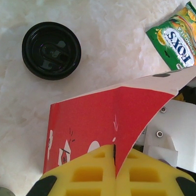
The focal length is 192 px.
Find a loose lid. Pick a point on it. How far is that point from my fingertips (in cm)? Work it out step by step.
Where the fingertips would meet: pixel (116, 155), depth: about 9.4 cm
Loose lid: pixel (51, 50), depth: about 31.2 cm
Ahead = object depth - fingertip depth = 31.2 - 9.4 = 21.8 cm
Right of the fingertips: about -10.5 cm
Down from the fingertips: about -9.2 cm
Total distance = sqrt(ahead^2 + right^2 + down^2) = sqrt(21.8^2 + (-10.5)^2 + (-9.2)^2) = 25.9 cm
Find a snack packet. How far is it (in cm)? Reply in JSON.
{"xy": [182, 40], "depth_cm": 41.9}
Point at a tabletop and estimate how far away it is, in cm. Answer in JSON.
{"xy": [109, 16], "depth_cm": 39.4}
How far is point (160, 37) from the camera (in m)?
0.411
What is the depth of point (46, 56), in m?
0.308
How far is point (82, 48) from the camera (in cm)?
35.8
